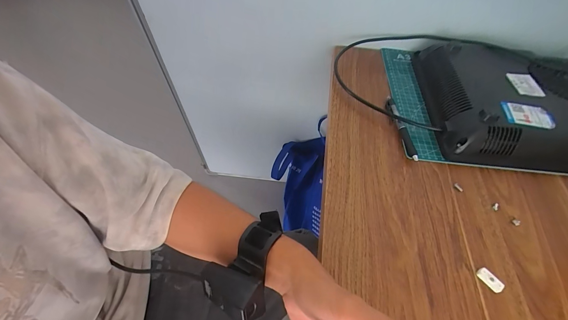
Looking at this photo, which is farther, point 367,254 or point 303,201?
point 303,201

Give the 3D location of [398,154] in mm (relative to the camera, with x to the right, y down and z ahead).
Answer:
(173, -9, 394)

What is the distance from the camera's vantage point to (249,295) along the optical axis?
22.6cm

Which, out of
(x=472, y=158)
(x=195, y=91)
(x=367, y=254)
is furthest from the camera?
(x=195, y=91)

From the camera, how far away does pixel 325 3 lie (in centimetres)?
37.0

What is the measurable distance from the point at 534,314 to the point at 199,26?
748mm

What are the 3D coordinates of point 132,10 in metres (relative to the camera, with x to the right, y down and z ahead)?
(-0.343, -0.340, 0.593)

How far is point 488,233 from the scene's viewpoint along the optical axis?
1.075 feet

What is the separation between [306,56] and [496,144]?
1.419 feet

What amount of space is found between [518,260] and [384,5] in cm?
45.9

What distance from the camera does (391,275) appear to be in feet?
0.96

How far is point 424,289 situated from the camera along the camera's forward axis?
28.6cm

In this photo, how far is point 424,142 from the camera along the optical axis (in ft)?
1.35

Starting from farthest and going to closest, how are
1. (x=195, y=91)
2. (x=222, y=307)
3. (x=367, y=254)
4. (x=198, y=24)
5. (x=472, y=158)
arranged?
(x=195, y=91) > (x=198, y=24) > (x=472, y=158) > (x=367, y=254) > (x=222, y=307)

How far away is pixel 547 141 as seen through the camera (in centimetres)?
37.2

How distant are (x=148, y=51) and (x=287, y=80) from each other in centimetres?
38.8

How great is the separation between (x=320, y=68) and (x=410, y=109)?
303mm

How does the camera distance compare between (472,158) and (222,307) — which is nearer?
(222,307)

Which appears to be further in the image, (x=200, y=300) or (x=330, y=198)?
(x=200, y=300)

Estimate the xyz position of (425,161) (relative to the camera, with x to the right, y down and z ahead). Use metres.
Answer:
(0.210, 0.003, 0.389)

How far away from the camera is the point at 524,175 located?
391 millimetres

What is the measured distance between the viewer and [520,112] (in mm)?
387

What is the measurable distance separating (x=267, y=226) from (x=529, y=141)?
1.288 ft
